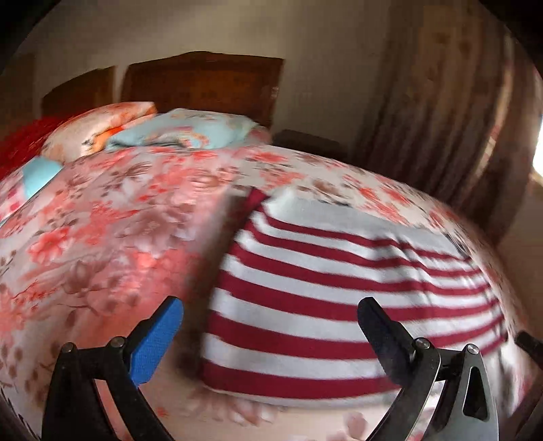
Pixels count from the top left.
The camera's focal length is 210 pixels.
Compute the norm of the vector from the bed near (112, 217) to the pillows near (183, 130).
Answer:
26.6 in
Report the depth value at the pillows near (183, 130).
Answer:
28.3 in
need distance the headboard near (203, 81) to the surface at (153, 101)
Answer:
18.5 in
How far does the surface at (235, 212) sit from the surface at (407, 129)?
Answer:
45.8 in
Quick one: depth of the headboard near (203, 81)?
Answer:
49.3 in
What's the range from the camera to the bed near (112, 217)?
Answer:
7.9 in
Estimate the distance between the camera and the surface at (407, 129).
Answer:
34.0 in
